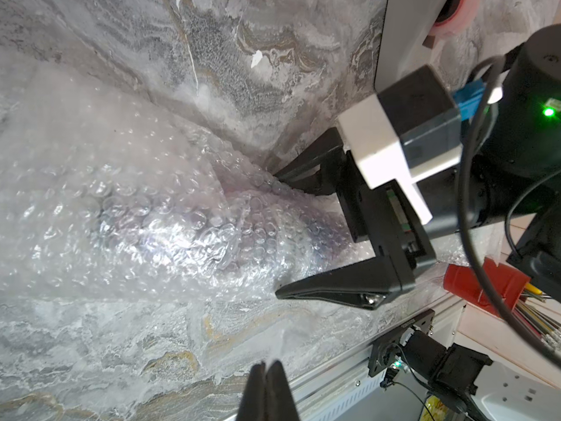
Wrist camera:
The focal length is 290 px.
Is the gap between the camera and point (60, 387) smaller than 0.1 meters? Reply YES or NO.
NO
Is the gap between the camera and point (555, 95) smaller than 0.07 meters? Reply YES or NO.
NO
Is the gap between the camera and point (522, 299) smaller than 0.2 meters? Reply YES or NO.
NO
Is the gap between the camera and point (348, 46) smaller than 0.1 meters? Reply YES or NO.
NO
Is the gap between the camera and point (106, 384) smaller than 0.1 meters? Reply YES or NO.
NO
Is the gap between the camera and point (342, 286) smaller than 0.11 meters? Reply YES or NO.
NO
